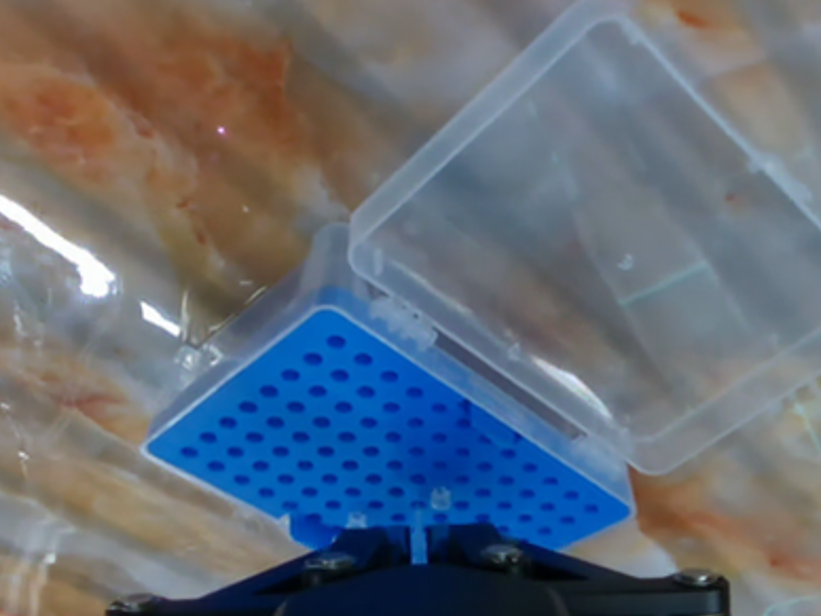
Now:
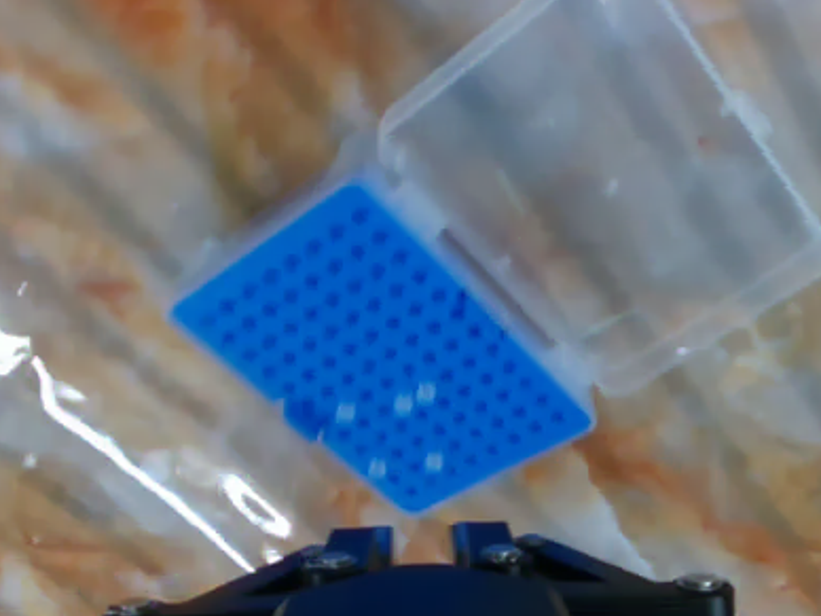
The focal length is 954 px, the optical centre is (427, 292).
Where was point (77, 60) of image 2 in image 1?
[4, 187]
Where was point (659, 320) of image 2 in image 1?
[701, 380]
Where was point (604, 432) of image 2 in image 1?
[651, 490]
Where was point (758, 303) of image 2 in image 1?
[815, 356]
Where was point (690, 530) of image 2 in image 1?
[756, 568]
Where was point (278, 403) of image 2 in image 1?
[282, 519]
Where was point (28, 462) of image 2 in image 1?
[49, 559]
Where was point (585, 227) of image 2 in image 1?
[603, 296]
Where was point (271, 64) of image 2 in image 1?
[220, 169]
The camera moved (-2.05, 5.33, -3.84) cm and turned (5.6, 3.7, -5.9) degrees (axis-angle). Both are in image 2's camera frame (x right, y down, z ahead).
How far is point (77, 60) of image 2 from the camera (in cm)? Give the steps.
Match in image 1: (4, 187)
Lens distortion: small
Corrected for the turn = (4, 187) rotated by (-5.6, -3.7, 5.9) degrees = (-59, 232)
Shift in y = 232 − 60 = 172 px
Pixels from centre = 232 − 292 = -60 px
Depth = (focal length × move down − pixels from centre × move ahead) / shift = (954 × 5.33 − (-60) × (-3.84)) / 172 = (5084.82 − 230.4) / 172 = 4854.42 / 172 = 28.2 cm
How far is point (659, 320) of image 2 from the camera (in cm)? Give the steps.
Match in image 1: (701, 380)
Lens distortion: small
Corrected for the turn = (701, 380) rotated by (-5.6, -3.7, 5.9) degrees = (624, 498)
Shift in y = 498 − 320 = 178 px
Pixels from centre = 498 − 292 = 206 px
Depth = (focal length × move down − pixels from centre × move ahead) / shift = (954 × 5.33 − 206 × (-3.84)) / 178 = (5084.82 − (-791.04)) / 178 = 5875.86 / 178 = 33.0 cm
